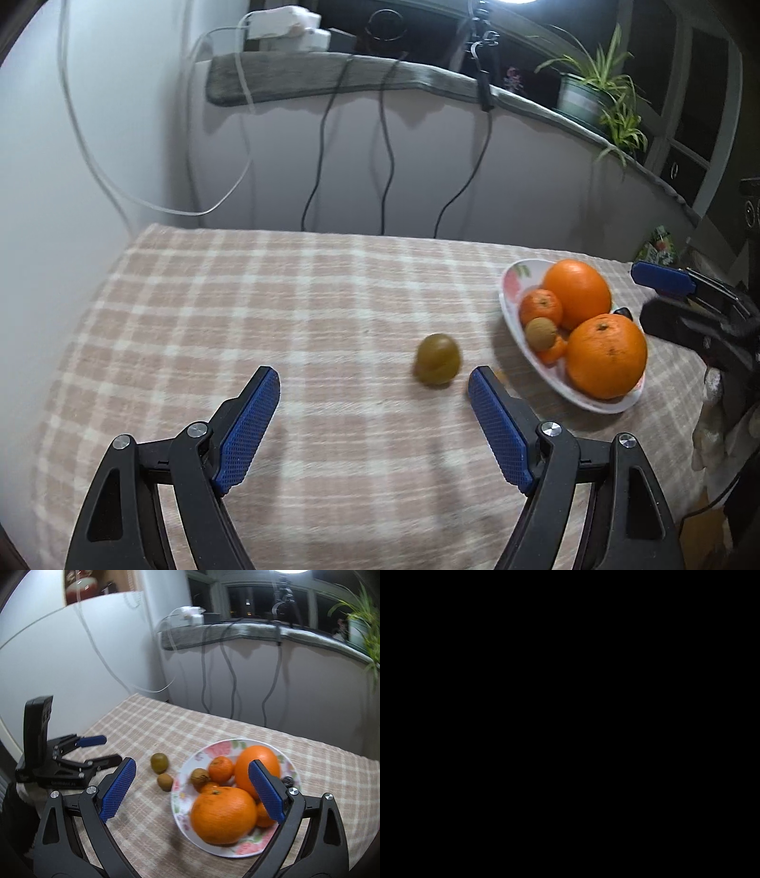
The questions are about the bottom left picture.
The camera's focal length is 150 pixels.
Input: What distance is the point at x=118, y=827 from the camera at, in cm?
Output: 16.0 centimetres
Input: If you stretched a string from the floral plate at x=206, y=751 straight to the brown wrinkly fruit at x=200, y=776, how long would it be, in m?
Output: 0.054 metres
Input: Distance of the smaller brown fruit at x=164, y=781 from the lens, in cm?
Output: 20.7 centimetres
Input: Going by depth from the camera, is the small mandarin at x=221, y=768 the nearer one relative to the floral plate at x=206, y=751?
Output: yes
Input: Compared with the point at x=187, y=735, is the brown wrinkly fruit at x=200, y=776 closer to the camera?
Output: yes
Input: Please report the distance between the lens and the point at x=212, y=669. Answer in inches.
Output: 18.8 inches
